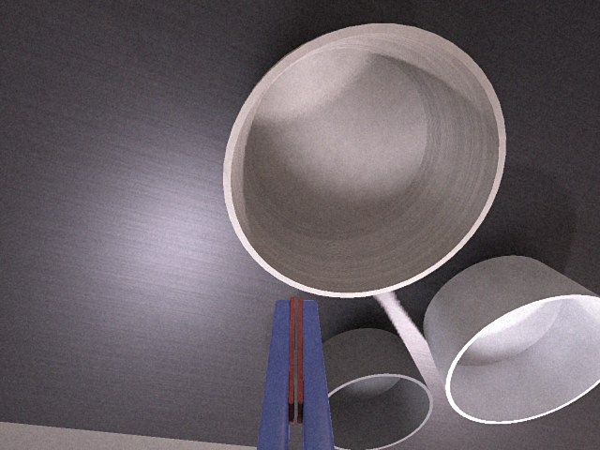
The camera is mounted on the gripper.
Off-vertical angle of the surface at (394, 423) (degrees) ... 2
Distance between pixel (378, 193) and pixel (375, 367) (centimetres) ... 10.7
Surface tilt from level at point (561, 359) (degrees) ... 83
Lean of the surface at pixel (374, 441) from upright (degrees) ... 1
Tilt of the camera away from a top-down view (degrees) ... 29
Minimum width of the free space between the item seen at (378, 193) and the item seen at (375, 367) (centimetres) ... 7.7
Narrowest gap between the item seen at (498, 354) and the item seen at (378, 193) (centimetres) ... 6.2
